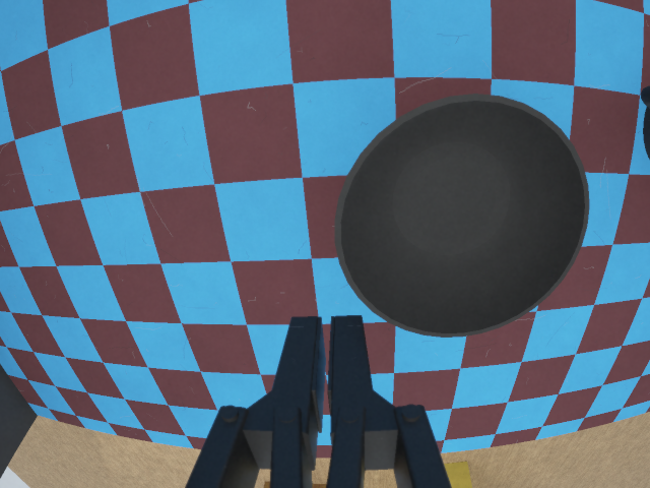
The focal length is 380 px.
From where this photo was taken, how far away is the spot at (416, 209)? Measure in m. 0.213m.
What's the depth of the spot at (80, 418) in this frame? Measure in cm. 36.9cm.
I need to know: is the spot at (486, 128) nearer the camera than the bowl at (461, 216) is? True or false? True.
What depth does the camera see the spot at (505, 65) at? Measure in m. 0.173m.
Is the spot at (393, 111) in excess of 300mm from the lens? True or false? False.
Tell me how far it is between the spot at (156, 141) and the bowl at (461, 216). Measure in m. 0.184m.
